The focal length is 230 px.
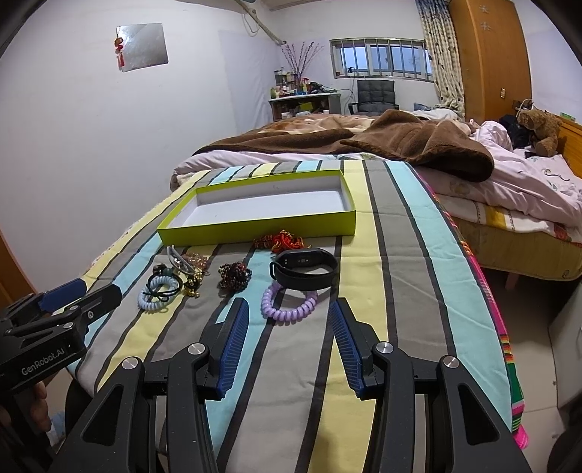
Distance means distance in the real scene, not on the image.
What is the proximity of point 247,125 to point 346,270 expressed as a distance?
2.23 metres

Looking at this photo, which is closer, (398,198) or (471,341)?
(471,341)

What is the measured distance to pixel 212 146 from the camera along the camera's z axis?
2.846ft

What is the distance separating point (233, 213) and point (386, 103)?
248.4cm

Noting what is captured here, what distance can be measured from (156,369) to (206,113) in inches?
76.60

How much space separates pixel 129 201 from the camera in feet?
3.79

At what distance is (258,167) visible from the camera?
1.791ft

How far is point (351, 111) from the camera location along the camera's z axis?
2202mm

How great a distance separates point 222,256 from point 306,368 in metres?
0.18

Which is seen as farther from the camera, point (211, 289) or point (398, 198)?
point (398, 198)

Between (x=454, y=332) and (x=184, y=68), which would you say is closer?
(x=454, y=332)

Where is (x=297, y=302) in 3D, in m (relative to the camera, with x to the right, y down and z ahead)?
(0.006, 0.060, 0.205)

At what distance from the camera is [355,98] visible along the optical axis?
228.6 cm

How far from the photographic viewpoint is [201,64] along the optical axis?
1388 mm

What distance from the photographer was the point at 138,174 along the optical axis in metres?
1.18

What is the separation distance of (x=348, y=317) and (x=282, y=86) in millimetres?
2907

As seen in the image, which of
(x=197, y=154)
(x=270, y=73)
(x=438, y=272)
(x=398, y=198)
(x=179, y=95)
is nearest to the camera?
(x=438, y=272)

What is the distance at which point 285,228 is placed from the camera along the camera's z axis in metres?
0.28

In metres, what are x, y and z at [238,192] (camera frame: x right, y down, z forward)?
(-0.097, -0.081, 0.414)

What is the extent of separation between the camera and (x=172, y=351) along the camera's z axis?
0.17 m

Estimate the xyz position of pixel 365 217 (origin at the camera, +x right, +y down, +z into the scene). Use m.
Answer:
(0.104, -0.027, 0.309)

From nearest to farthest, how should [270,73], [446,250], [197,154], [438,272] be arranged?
[438,272], [446,250], [197,154], [270,73]

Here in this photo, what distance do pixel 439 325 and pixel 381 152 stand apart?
2.015 feet
